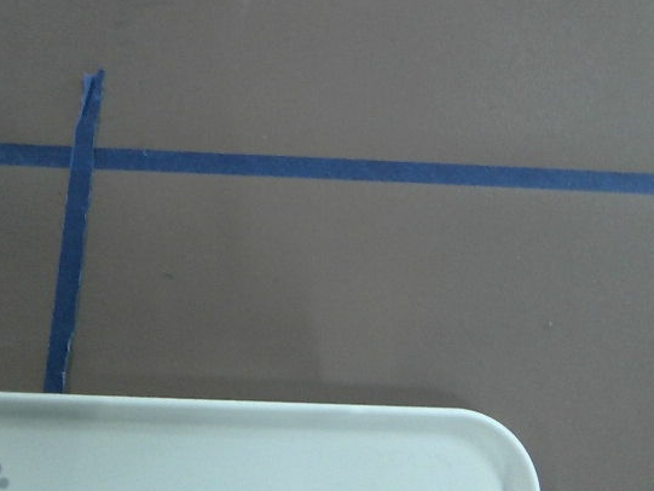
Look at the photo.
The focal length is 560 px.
### How far does point (56, 304) lie from the point of view of this shot? Roughly is fine.
20 cm

### Please determine how far apart point (142, 398) and point (623, 352) are. Roughly is fine.
18 cm

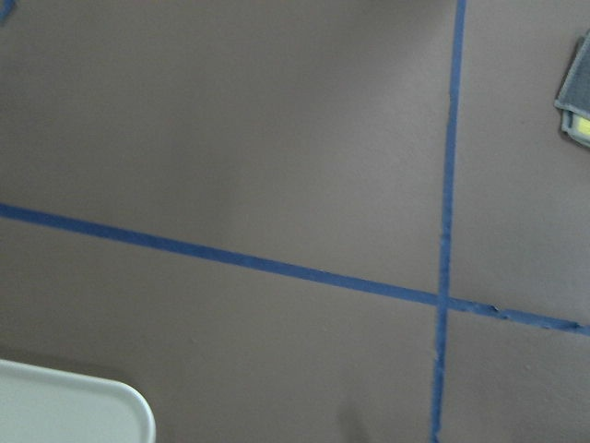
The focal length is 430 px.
### How far does point (491, 103) lie from the point of view of this shot? Roughly is fine.
42 cm

### Please determine how far apart point (508, 396) and point (487, 82) are. Roughly is fine.
29 cm

